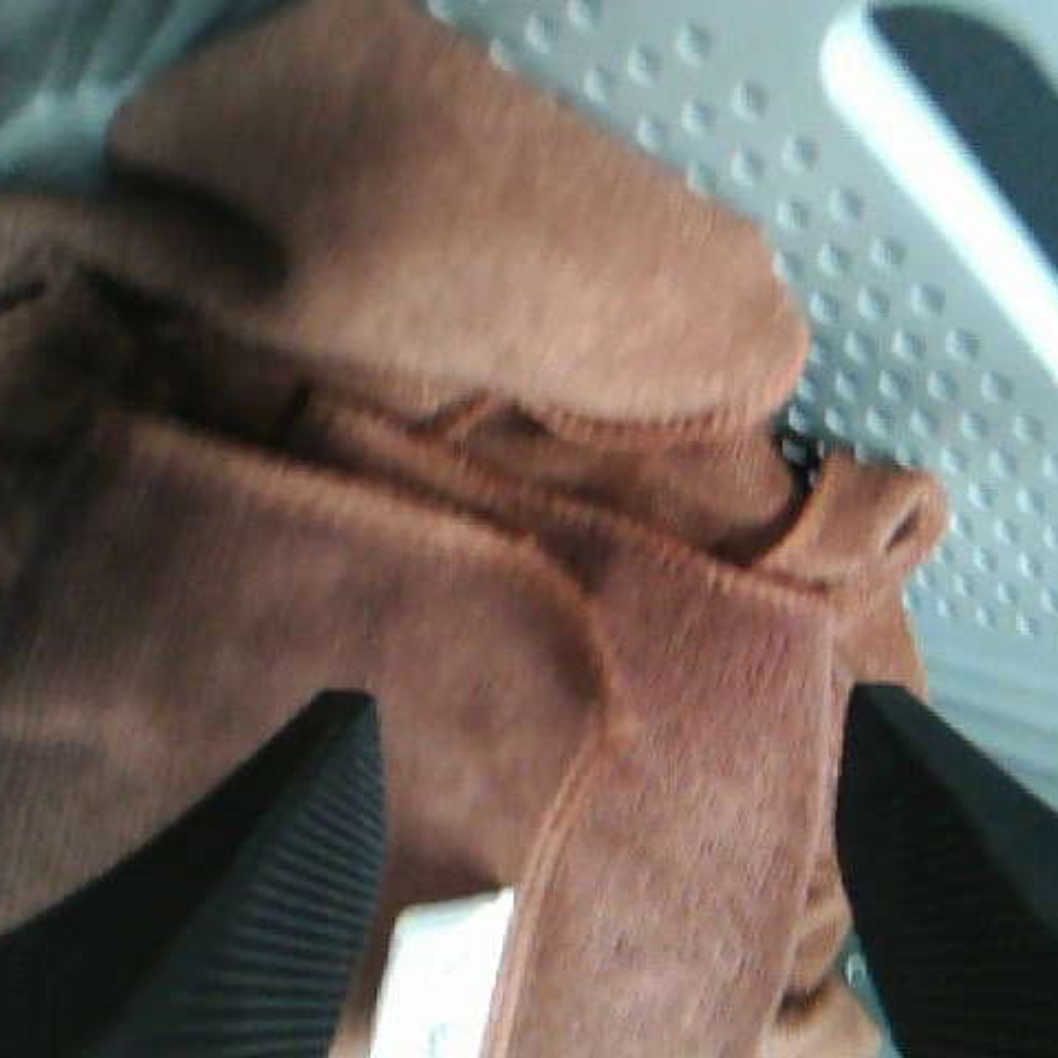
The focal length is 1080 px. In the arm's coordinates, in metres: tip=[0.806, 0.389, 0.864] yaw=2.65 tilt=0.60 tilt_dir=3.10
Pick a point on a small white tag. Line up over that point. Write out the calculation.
Small white tag: pixel (448, 984)
Going straight down, the gripper lands at: (470, 685)
Error right in the picture ≈ -0.007 m
Error up in the picture ≈ -0.036 m
Picture right, in the arm's axes = (cos(yaw), sin(yaw)) = (cos(2.65), sin(2.65)) = (-0.882, 0.472)
Picture up, in the arm's axes = (-sin(yaw), cos(yaw)) = (-0.472, -0.882)
Move = error right × picture right + error up × picture up = -0.007 × (-0.882, 0.472) + (-0.036) × (-0.472, -0.882) = (0.023, 0.028) m
Target = tip + move = (0.806, 0.389) + (0.023, 0.028) = (0.829, 0.417) m
Length of the move = √(0.023² + 0.028²) = 0.036 m
Lined up to begin with (within 0.02 m)? 0.036 ≥ 0.02, so no
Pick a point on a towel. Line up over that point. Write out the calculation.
Towel: pixel (459, 378)
Going straight down, the gripper lands at: (470, 685)
Error right in the picture ≈ -0.001 m
Error up in the picture ≈ 0.042 m
Picture right, in the arm's axes = (cos(yaw), sin(yaw)) = (cos(2.65), sin(2.65)) = (-0.882, 0.472)
Picture up, in the arm's axes = (-sin(yaw), cos(yaw)) = (-0.472, -0.882)
Move = error right × picture right + error up × picture up = -0.001 × (-0.882, 0.472) + 0.042 × (-0.472, -0.882) = (-0.019, -0.038) m
Target = tip + move = (0.806, 0.389) + (-0.019, -0.038) = (0.787, 0.351) m
Length of the move = √((-0.019)² + (-0.038)²) = 0.042 m
Lined up to begin with (within 0.02 m)? 0.042 ≥ 0.02, so no
